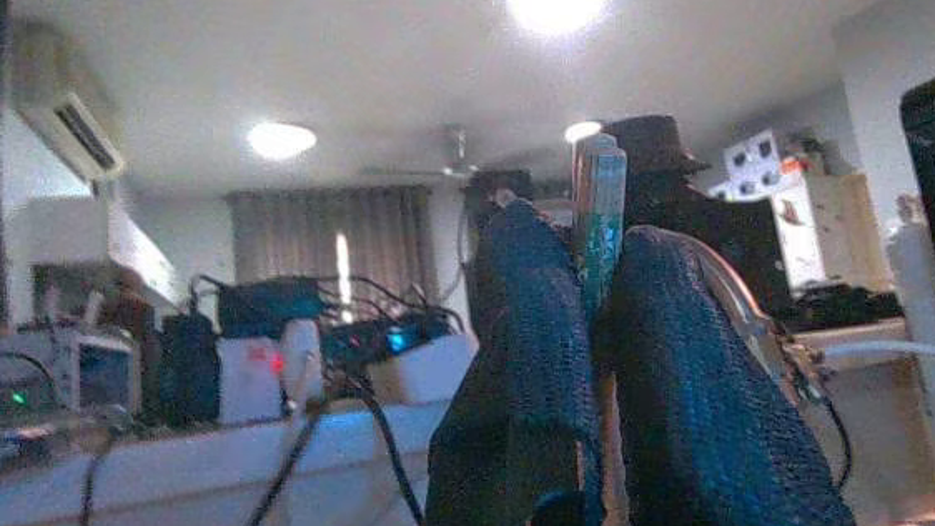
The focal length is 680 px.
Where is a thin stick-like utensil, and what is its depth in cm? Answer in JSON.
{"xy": [599, 203], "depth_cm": 8.8}
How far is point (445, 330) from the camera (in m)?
0.507
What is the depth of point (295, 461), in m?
0.434
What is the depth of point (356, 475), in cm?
47.5
